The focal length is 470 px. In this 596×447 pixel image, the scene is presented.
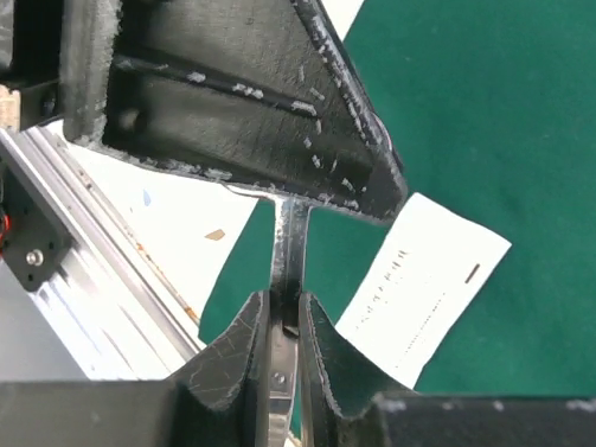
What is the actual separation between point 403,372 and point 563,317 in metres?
0.09

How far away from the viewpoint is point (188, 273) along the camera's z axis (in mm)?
333

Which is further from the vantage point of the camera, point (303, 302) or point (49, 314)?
point (49, 314)

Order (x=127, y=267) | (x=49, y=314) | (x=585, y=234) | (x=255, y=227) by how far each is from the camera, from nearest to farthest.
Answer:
(x=585, y=234), (x=255, y=227), (x=127, y=267), (x=49, y=314)

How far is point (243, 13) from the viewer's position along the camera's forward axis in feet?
0.35

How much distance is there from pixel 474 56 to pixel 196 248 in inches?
8.32

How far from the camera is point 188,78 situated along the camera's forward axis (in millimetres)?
110

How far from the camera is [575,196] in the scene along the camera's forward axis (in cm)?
23.2

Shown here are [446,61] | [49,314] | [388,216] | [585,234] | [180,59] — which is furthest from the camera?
[49,314]

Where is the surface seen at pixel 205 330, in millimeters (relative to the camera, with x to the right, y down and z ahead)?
(-66, 77, 330)

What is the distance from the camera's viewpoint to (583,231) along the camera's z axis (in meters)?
0.23

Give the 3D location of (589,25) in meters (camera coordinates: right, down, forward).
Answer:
(0.139, -0.094, 0.227)

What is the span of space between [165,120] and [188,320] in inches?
9.60

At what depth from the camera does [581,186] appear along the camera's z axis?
0.23m

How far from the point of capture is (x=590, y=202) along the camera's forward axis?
0.23m

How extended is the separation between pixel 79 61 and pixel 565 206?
22.7 centimetres

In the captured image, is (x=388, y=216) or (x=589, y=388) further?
(x=589, y=388)

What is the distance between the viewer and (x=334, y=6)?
0.911 feet

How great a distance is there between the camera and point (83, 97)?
104 mm

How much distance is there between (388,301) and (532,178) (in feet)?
0.33

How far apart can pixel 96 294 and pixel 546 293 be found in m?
0.32

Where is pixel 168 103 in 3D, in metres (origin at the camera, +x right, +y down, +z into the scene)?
(-0.032, -0.030, 0.116)

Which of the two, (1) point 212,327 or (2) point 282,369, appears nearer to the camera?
(2) point 282,369
